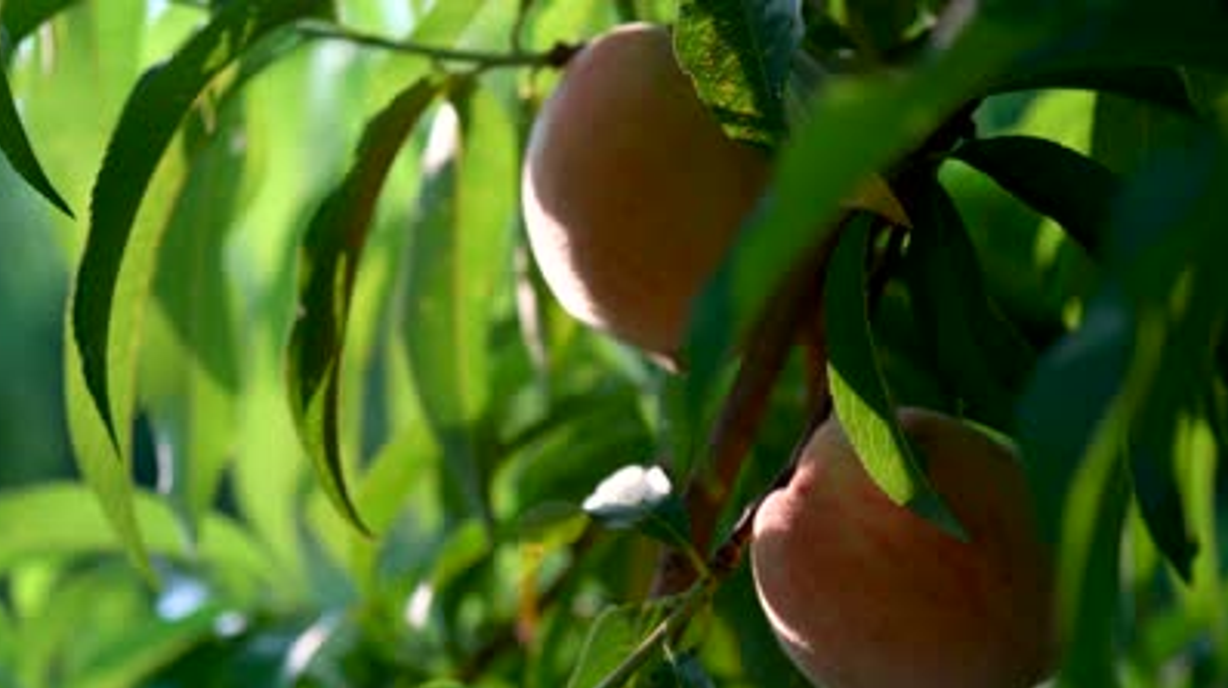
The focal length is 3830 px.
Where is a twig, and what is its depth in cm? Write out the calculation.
Location: (742, 418)
Endpoints: (664, 593), (831, 232)
Span in pixels = sqrt((831 - 664)^2 + (593 - 232)^2) = 398 px
Real span ≈ 9.1 cm
Distance = focal length * real span / span in pixels = 3830 * 9.1 / 398 = 87.6 cm
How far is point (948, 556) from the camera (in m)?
0.791
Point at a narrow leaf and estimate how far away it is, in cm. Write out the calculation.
Location: (337, 285)
Endpoints: (322, 485), (418, 81)
Span in pixels = sqrt((418 - 322)^2 + (485 - 81)^2) = 415 px
Real span ≈ 9.8 cm
Distance = focal length * real span / span in pixels = 3830 * 9.8 / 415 = 90.4 cm
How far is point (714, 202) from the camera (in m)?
0.822
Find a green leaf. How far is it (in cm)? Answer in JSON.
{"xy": [1087, 529], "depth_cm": 61.0}
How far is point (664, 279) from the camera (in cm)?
82.9
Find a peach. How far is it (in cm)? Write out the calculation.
Location: (634, 189)
Endpoints: (627, 26), (643, 350)
Span in pixels = sqrt((643 - 627)^2 + (350 - 26)^2) = 324 px
Real span ≈ 7.1 cm
Distance = focal length * real span / span in pixels = 3830 * 7.1 / 324 = 83.9 cm
